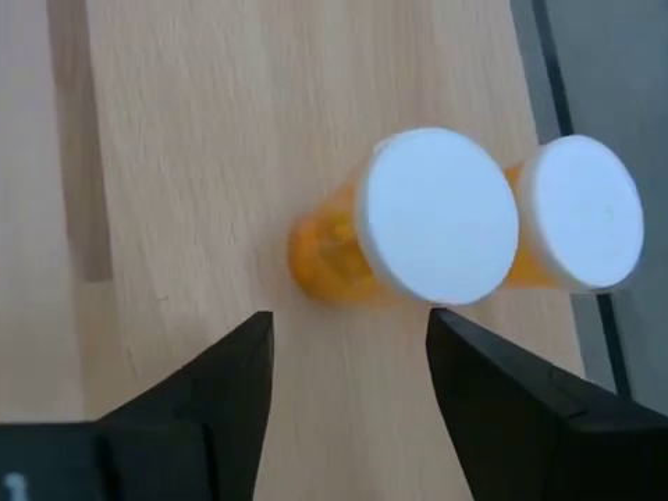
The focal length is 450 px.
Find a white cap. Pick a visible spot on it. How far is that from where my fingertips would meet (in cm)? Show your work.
Where the fingertips would meet: pixel (353, 331), depth ≈ 10.9 cm
White cap: pixel (436, 217), depth ≈ 11.0 cm
Forward = object depth - fingertip depth = 11.0 - 10.9 = 0.1 cm
Right of the fingertips ≈ 2.0 cm
Down from the fingertips ≈ -2.7 cm
Total distance = sqrt(forward^2 + right^2 + down^2) = sqrt(0.1^2 + 2.0^2 + (-2.7)^2) = 3.4 cm
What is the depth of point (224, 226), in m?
0.157
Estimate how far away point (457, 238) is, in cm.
11.1
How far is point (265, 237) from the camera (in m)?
0.162
